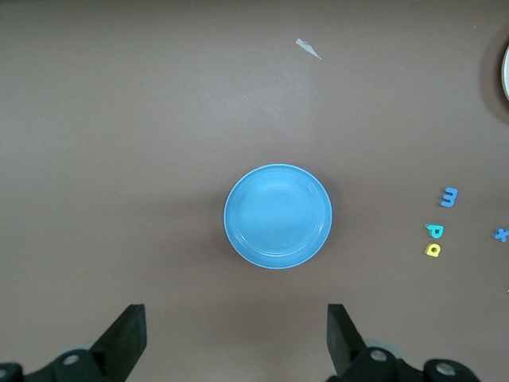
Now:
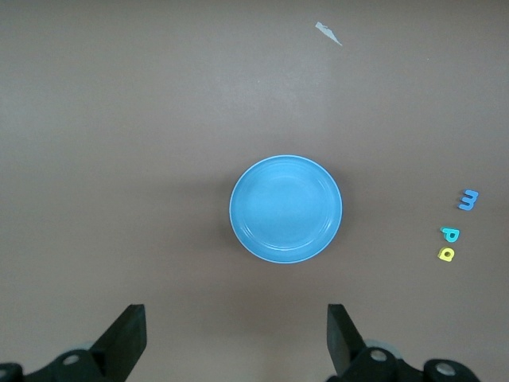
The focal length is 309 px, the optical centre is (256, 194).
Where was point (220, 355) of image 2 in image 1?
[222, 365]
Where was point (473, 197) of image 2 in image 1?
[453, 194]
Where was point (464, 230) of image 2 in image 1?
[448, 226]
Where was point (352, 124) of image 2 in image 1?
[336, 132]
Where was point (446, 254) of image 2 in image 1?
[433, 249]
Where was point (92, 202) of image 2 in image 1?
[88, 220]
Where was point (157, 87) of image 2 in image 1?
[148, 105]
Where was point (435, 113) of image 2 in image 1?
[412, 117]
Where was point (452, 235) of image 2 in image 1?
[436, 231]
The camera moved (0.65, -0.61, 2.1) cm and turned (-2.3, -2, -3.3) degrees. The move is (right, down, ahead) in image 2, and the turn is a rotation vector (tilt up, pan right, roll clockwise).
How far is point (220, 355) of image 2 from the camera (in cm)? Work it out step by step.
Same point in image 1: (222, 365)
Lens distortion: small
Corrected for the turn = (222, 365) rotated by (2.3, 2, 3.3) degrees = (224, 347)
Shift in y = 347 − 355 = -8 px, too small to triangulate
Estimated depth ≈ 63.3 cm
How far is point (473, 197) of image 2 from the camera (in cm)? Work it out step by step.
Same point in image 1: (453, 194)
Lens distortion: small
Corrected for the turn = (453, 194) rotated by (2.3, 2, 3.3) degrees = (469, 193)
Shift in x = 469 − 473 = -4 px, too small to triangulate
Estimated depth ≈ 54.4 cm
